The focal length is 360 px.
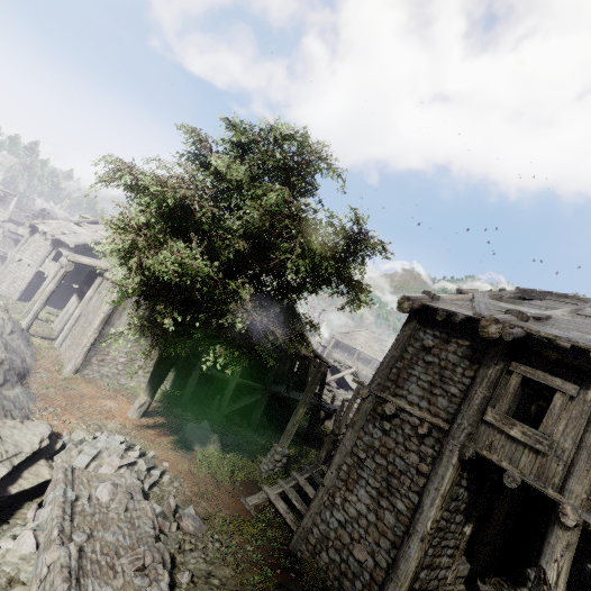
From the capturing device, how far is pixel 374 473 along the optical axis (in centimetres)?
963

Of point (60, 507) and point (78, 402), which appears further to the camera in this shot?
point (78, 402)

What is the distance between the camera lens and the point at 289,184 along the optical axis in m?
13.0

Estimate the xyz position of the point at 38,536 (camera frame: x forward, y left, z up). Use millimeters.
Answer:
(7471, 5064, -4715)

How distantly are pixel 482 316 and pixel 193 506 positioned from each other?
9.62 meters

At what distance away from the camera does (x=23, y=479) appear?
8741mm

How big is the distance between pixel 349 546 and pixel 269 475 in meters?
5.19

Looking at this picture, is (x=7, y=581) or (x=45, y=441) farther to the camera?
(x=45, y=441)

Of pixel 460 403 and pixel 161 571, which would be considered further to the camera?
pixel 460 403

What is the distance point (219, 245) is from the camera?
41.9 feet

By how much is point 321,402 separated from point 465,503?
16.6 meters

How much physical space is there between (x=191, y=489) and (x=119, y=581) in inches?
196

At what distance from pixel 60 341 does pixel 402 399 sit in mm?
20469

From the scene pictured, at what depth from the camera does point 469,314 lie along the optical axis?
933cm

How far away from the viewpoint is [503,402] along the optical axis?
842 centimetres

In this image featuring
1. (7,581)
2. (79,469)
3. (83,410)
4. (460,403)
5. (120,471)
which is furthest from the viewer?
(83,410)

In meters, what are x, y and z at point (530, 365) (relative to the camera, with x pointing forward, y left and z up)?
(8.41, -5.43, -1.58)

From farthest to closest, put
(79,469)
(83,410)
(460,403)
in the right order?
(83,410), (79,469), (460,403)

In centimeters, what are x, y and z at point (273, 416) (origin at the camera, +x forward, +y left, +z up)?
(2463, 146, -794)

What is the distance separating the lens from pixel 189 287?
10.4 m

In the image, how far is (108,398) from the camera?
16.7 m

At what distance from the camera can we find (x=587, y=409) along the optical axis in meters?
7.34

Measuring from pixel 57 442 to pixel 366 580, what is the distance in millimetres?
9255
